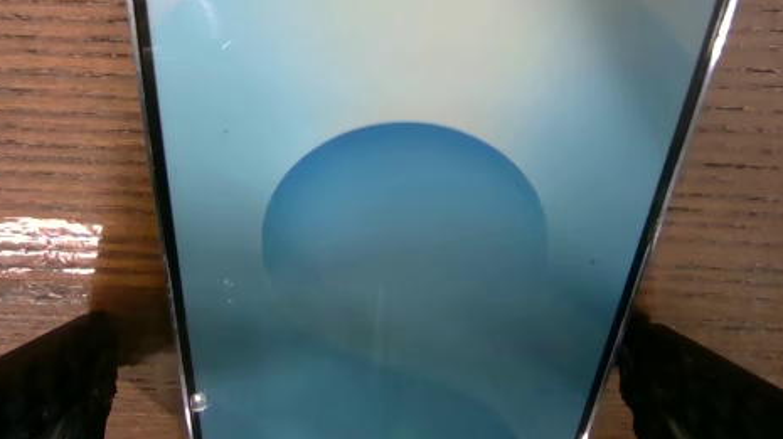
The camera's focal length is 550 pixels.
Query: How far apart sideways are the gripper tips and the phone at x=425, y=61, and in what direction?
Result: Right: 0.3 inches
Query: Give me the range from the camera to the phone at x=425, y=61.
Result: 2.8 inches
